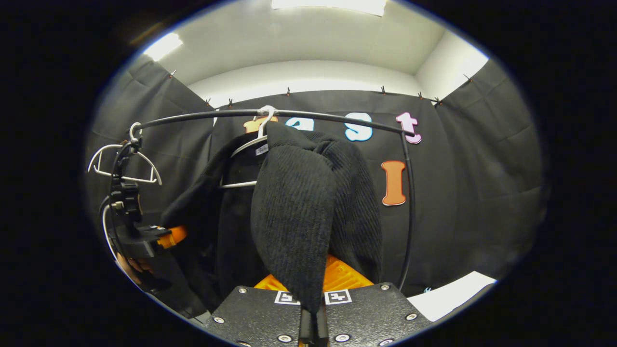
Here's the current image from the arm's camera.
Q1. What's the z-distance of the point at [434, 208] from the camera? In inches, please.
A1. 32.0 in

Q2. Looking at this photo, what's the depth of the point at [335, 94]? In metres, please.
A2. 1.158 m

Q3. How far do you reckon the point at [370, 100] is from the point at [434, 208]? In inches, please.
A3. 43.0 in

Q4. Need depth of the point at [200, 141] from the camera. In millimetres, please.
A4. 1008 mm

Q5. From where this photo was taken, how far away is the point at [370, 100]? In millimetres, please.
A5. 1079 mm

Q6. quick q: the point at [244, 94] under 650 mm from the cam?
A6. no

